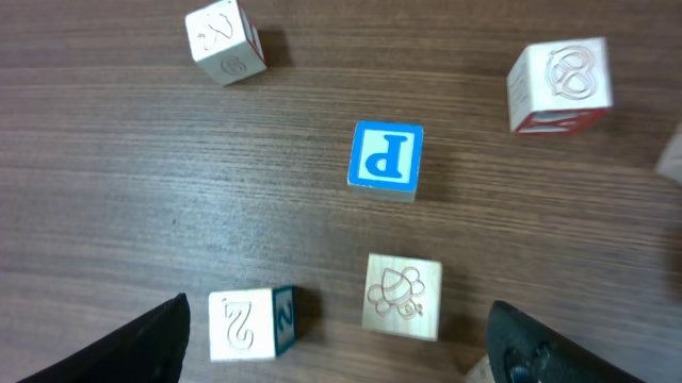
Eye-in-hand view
Prompt: 5 cm of clearance, enough for the pale wooden cube near x=401, y=309?
a: Yes b: No
Response: a

Prompt: what depth is the pale wooden cube near x=401, y=309 at
a: 25 cm b: 14 cm
Response: b

